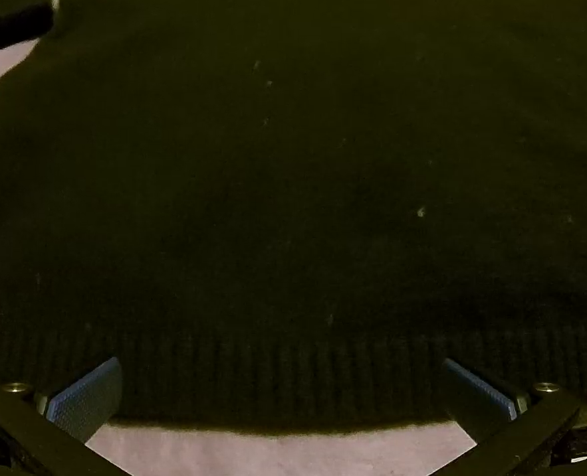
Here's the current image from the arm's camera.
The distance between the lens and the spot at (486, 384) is 10.9 centimeters.
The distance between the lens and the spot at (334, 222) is 23.8 centimeters.
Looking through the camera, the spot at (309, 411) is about 19.4 centimeters away.
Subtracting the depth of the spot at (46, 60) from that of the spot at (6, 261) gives -9.8 centimeters.
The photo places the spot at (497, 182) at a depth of 25.1 centimeters.
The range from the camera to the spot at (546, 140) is 27.5 centimeters.
